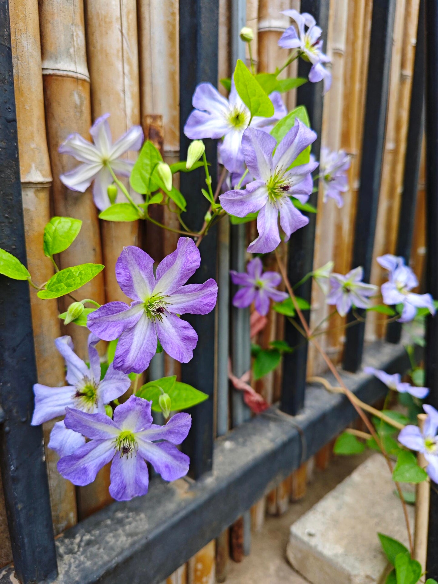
What is the length of the pale lavender clematis flower located at (x=272, y=185) at its widest or tallest, whichever is longer?
A) 0.07m
B) 0.12m
A
From the camera, how far is the flower petal located at (x=177, y=267)?
A) 0.88m
B) 0.49m
C) 0.27m
C
Length of the small green leaflet located at (x=70, y=279)?
A) 0.04m
B) 0.07m
C) 0.05m
D) 0.02m
A
So how long's the purple clematis flower located at (x=154, y=307)?
A) 0.32m
B) 0.07m
C) 0.66m
D) 0.15m
B
Give an estimate of the overall length of the flower petal located at (x=177, y=267).
A) 0.03m
B) 0.05m
A
